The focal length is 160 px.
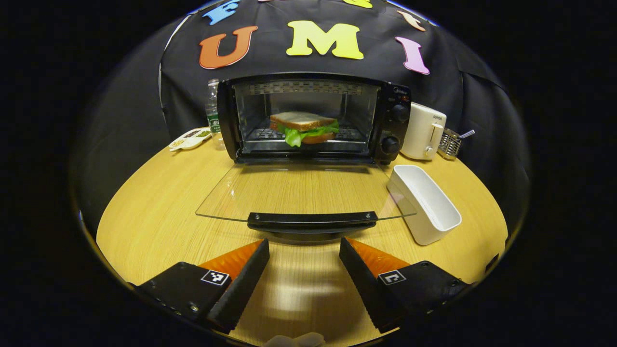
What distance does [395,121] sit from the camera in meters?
0.217

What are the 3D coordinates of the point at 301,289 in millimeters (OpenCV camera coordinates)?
(-5, 132, 117)

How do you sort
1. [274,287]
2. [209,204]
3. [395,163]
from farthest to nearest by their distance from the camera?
1. [395,163]
2. [209,204]
3. [274,287]

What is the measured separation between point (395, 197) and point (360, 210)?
0.066m

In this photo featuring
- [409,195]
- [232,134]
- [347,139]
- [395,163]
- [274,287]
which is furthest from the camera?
[395,163]

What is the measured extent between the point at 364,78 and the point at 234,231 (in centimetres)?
31.6

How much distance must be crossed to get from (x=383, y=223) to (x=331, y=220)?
9.5 centimetres

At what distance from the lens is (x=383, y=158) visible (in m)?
0.274

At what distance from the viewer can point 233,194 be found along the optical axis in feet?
0.757

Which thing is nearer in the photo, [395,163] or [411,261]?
[411,261]

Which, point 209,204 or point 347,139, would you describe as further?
point 347,139

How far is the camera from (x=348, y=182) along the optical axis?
0.843 feet

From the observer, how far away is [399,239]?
16.0cm

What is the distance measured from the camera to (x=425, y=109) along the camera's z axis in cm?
23.7

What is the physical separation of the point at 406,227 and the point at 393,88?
0.245m

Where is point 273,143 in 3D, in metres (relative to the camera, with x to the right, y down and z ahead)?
(-0.061, -0.070, 0.273)

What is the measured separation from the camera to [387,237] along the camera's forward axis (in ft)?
0.543

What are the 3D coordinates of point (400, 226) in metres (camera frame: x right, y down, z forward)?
(0.131, 0.079, 0.176)

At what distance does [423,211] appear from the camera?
5.49 inches

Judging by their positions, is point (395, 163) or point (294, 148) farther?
point (395, 163)

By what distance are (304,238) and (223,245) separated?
10.5cm

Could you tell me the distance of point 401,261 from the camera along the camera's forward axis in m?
0.083

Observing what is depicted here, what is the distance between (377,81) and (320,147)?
17.0 centimetres
